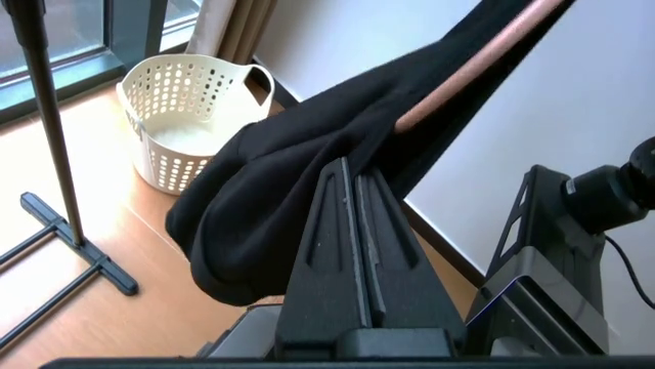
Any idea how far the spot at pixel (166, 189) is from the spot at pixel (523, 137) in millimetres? 1220
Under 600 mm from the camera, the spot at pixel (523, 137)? No.
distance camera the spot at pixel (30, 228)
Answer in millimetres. 895
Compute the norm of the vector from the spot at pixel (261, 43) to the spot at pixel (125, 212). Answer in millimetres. 914
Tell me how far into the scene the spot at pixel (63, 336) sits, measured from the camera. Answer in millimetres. 815
